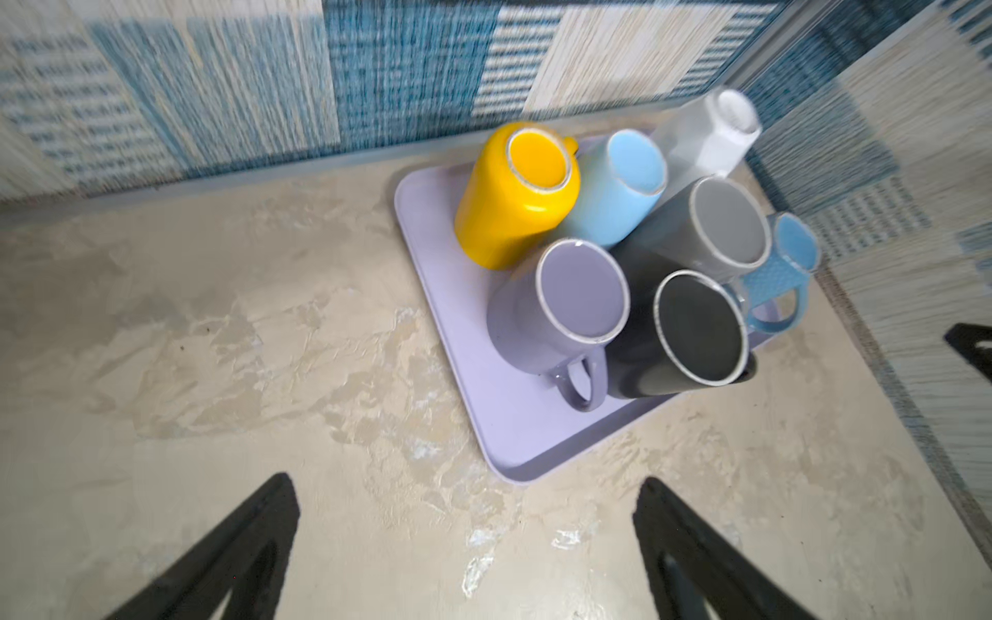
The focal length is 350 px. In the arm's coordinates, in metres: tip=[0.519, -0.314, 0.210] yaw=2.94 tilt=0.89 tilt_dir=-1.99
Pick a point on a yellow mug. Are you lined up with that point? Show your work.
Yellow mug: at (521, 192)
Where the gripper would land if lowered vertically: (409, 471)
Error right in the picture ≈ 0.055 m
Error up in the picture ≈ 0.166 m
Picture right, in the arm's axes = (cos(yaw), sin(yaw)) = (cos(2.94), sin(2.94)) = (-0.980, 0.200)
Picture up, in the arm's axes = (-sin(yaw), cos(yaw)) = (-0.200, -0.980)
Move = error right × picture right + error up × picture up = 0.055 × (-0.980, 0.200) + 0.166 × (-0.200, -0.980) = (-0.087, -0.152) m
New position = tip + move = (0.519, -0.314) + (-0.087, -0.152) = (0.432, -0.466) m
Length of the move = √((-0.087)² + (-0.152)²) = 0.175 m
Lined up (within 0.02 m)? 0.175 ≥ 0.02, so no
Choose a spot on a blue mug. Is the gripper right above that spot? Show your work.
Blue mug: at (625, 169)
Where the gripper would land if lowered vertically: (409, 471)
Error right in the picture ≈ 0.140 m
Error up in the picture ≈ 0.199 m
Picture right, in the arm's axes = (cos(yaw), sin(yaw)) = (cos(2.94), sin(2.94)) = (-0.980, 0.200)
Picture up, in the arm's axes = (-sin(yaw), cos(yaw)) = (-0.200, -0.980)
Move = error right × picture right + error up × picture up = 0.140 × (-0.980, 0.200) + 0.199 × (-0.200, -0.980) = (-0.177, -0.167) m
New position = tip + move = (0.519, -0.314) + (-0.177, -0.167) = (0.342, -0.481) m
Length of the move = √((-0.177)² + (-0.167)²) = 0.243 m
Lined up (within 0.02 m)? 0.243 ≥ 0.02, so no
